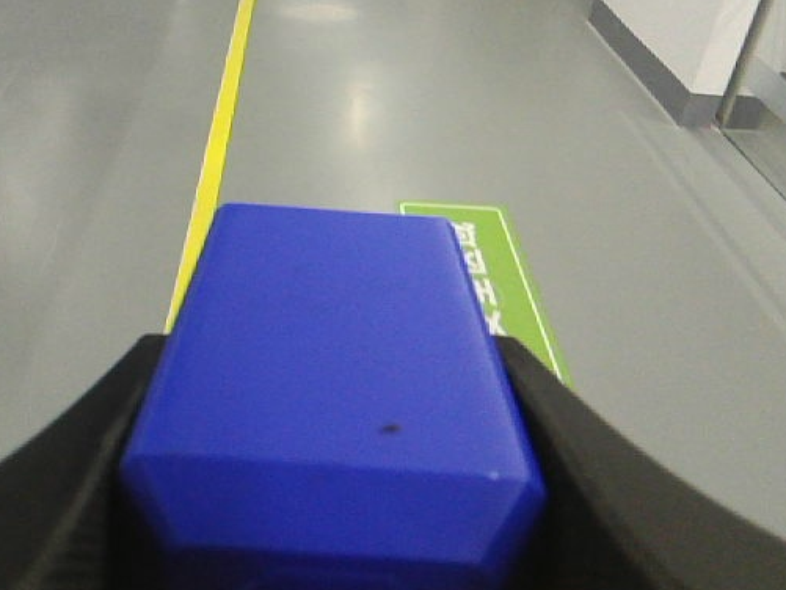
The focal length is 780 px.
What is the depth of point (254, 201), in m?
1.940
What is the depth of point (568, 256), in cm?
186.0
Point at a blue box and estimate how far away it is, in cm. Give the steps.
Position in the image: (330, 447)
Edges: (145, 402), (513, 402)
Size in the image = 513 − 145 = 368 px
Physical size ≈ 4.5 cm
Distance = focal length × physical size ÷ size in the image = 780 × 4.5 ÷ 368 = 9.5 cm
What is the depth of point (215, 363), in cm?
10.3
